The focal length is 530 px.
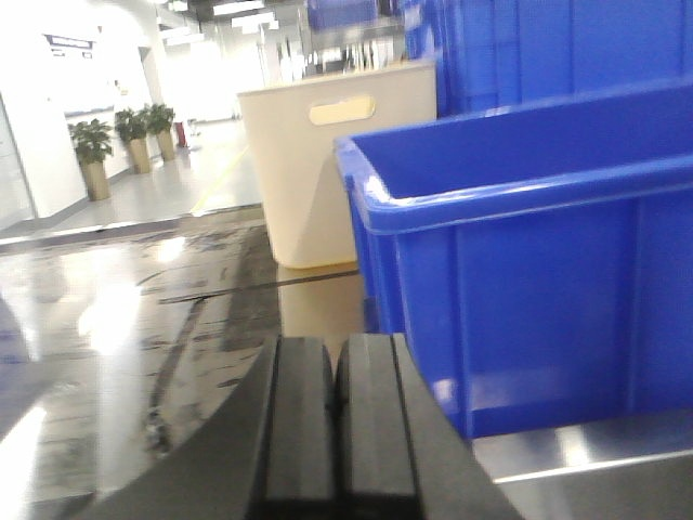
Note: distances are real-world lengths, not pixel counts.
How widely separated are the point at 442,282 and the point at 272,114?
0.377 m

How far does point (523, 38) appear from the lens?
24.44 inches

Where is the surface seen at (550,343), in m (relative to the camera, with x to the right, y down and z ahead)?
(0.129, 0.062, 0.315)

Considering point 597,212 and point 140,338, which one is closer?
point 597,212

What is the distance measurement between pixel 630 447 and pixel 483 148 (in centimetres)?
37.4

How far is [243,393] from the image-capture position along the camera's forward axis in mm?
91

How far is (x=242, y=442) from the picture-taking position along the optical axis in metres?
0.077

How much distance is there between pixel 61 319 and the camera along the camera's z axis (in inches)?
25.53

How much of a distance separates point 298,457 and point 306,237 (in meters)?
0.592

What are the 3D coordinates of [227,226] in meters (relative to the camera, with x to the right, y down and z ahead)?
(-0.183, -0.020, 0.939)

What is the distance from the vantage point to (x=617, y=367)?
31.9 cm

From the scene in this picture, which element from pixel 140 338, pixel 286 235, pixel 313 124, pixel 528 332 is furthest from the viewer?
pixel 286 235

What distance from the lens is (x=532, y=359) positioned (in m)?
0.317

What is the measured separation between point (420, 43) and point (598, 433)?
0.596 metres

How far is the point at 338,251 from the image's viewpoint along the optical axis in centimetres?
67.2

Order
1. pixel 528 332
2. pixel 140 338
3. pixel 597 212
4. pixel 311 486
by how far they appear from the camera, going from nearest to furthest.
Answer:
pixel 311 486, pixel 597 212, pixel 528 332, pixel 140 338

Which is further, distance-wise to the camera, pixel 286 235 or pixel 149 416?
pixel 286 235

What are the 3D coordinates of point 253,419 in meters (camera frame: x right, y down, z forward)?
(-0.012, 0.028, 0.083)

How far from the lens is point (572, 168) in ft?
1.999

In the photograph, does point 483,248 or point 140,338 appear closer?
point 483,248

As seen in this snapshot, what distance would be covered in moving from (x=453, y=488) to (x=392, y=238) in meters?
0.240

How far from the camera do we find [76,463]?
1.253ft

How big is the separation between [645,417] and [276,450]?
1.065ft
